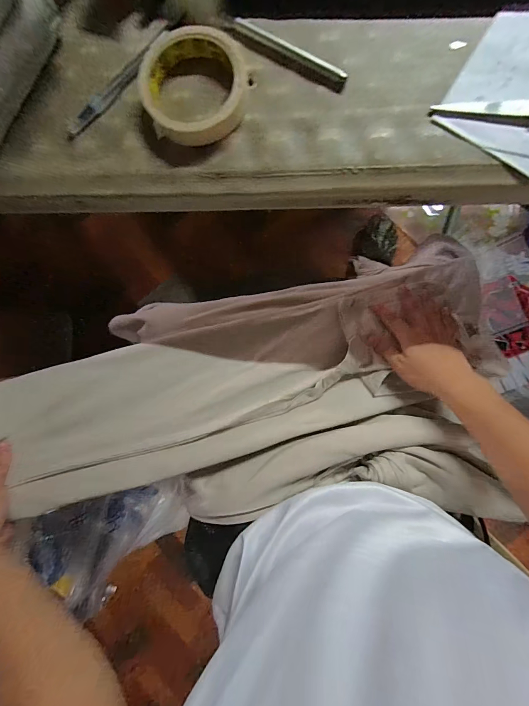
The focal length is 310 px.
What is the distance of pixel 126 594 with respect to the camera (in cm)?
113.3

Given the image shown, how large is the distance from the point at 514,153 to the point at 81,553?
2.744 ft

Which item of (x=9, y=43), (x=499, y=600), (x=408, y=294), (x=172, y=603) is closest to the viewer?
(x=499, y=600)

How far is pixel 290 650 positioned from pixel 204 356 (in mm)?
315

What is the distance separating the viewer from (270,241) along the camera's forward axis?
2.894 feet

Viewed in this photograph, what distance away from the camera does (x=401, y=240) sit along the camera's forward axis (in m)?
0.997

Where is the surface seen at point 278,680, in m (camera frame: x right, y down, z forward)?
(0.009, 0.211, 0.204)

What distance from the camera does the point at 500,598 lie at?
8.39 inches

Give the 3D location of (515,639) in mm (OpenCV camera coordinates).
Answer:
(148, 169, 186)

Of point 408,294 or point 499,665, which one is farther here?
point 408,294

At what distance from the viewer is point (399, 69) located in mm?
279

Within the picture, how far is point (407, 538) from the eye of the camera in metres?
0.292

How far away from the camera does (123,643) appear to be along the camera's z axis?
3.569ft

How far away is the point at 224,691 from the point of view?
0.212 meters

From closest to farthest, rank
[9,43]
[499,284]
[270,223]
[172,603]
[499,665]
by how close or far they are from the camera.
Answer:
[499,665] < [9,43] < [270,223] < [499,284] < [172,603]

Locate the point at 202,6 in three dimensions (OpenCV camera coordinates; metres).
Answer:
(-0.057, -0.318, 0.289)

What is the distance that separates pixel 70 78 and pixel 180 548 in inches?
54.84

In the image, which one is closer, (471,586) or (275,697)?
(275,697)

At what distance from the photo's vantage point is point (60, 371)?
0.409 meters

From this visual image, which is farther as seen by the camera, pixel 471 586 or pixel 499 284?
pixel 499 284

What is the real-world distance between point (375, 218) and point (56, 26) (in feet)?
2.789

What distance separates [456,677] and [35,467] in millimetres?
429

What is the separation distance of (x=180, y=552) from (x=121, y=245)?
120.8cm
